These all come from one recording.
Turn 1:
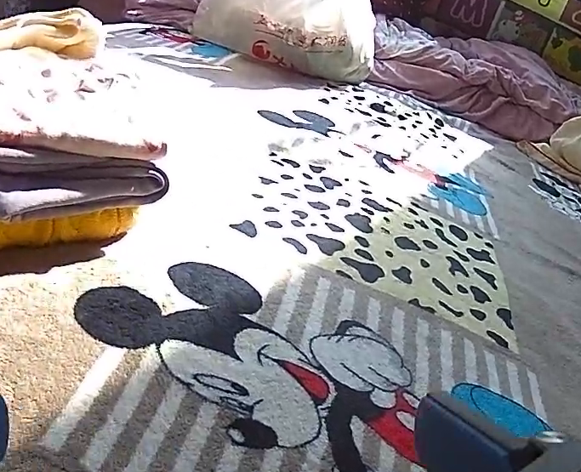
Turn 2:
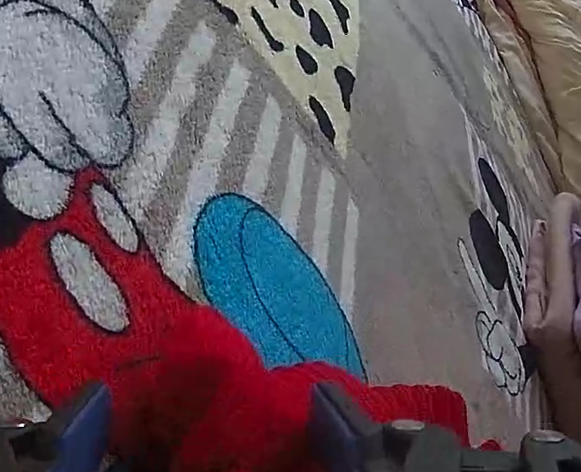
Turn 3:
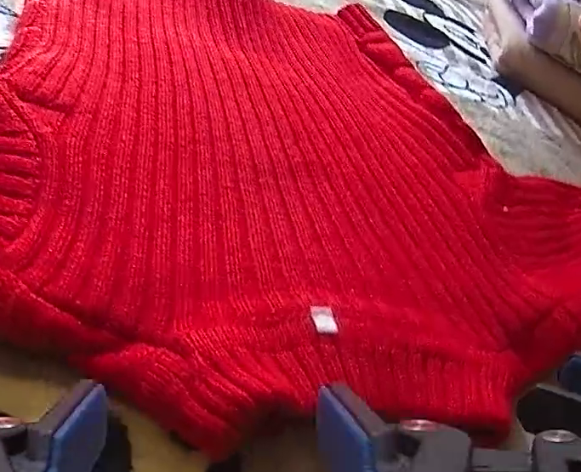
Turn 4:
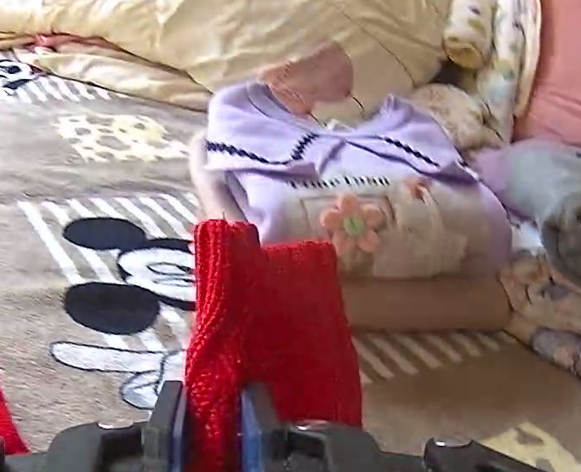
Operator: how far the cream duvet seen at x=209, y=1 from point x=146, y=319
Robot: The cream duvet seen at x=209, y=1 and point x=146, y=319 sit about 584 mm from each other.
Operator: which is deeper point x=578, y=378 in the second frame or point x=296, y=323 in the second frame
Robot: Out of point x=578, y=378 in the second frame and point x=296, y=323 in the second frame, the one further from the camera is point x=578, y=378 in the second frame.
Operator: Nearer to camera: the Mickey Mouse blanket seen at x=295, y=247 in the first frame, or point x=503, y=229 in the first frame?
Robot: Out of the Mickey Mouse blanket seen at x=295, y=247 in the first frame and point x=503, y=229 in the first frame, closest to the camera is the Mickey Mouse blanket seen at x=295, y=247 in the first frame.
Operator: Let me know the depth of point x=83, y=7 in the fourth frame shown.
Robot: The camera is separated from point x=83, y=7 in the fourth frame shown by 912 mm.
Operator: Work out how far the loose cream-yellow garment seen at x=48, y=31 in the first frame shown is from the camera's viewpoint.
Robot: The distance between the lens and the loose cream-yellow garment seen at x=48, y=31 in the first frame shown is 571 mm.
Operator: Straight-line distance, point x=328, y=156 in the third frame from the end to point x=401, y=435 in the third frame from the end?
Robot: The vector from point x=328, y=156 in the third frame from the end to point x=401, y=435 in the third frame from the end has a length of 235 mm.
